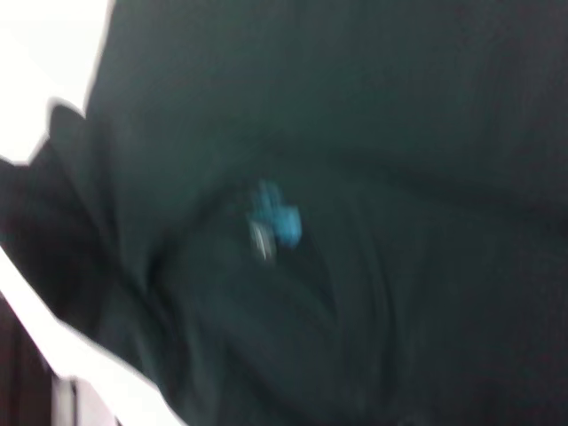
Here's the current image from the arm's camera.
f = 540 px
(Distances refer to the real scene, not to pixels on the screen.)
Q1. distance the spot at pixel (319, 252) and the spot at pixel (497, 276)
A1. It's about 4.0 inches.

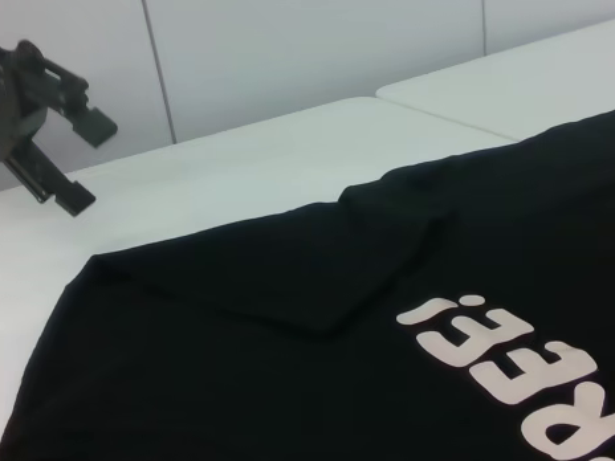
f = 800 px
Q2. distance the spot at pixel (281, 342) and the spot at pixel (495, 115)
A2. It's about 16.1 inches.

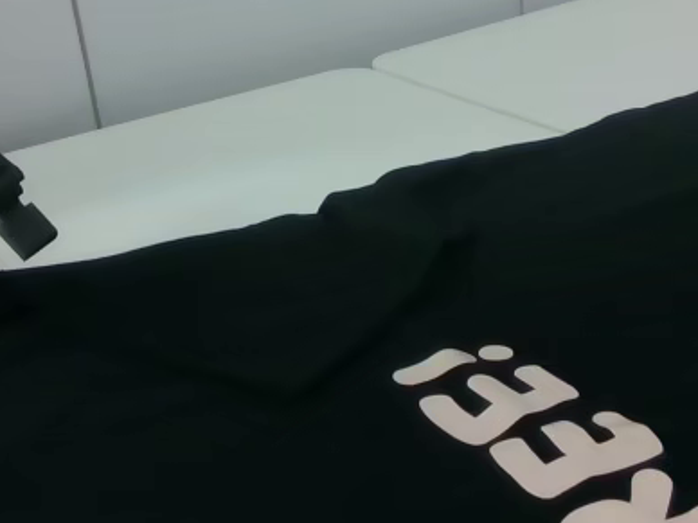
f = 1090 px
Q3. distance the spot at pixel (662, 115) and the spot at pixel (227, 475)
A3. It's about 16.4 inches.

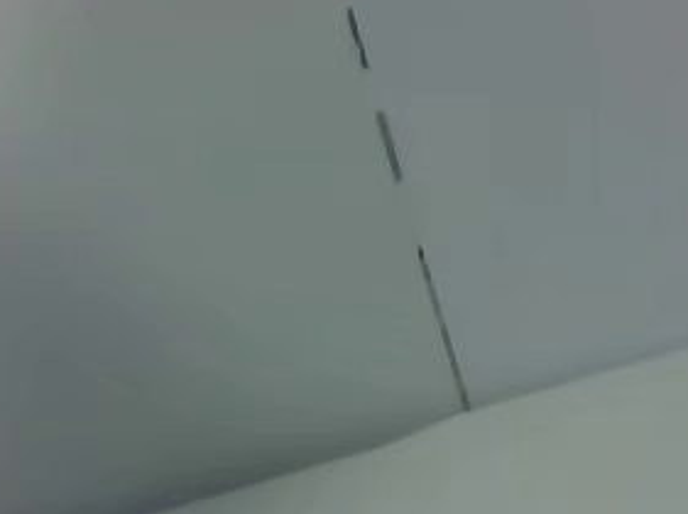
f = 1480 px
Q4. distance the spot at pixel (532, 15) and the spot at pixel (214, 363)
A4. It's about 11.4 inches.

